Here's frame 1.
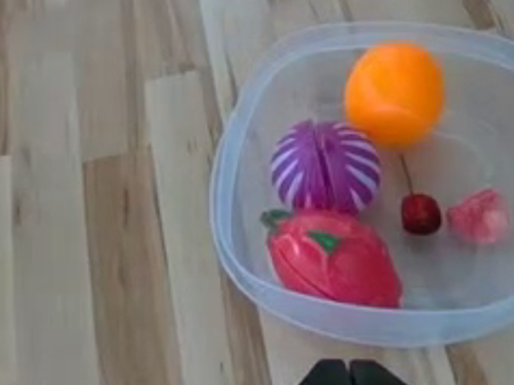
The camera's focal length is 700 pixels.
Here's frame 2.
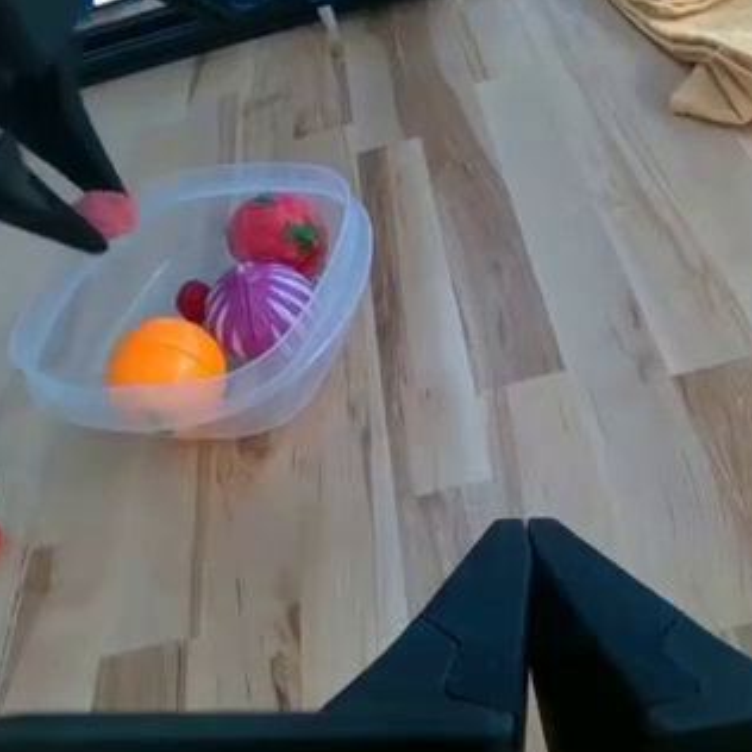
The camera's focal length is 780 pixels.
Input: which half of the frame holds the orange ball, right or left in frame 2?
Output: Left.
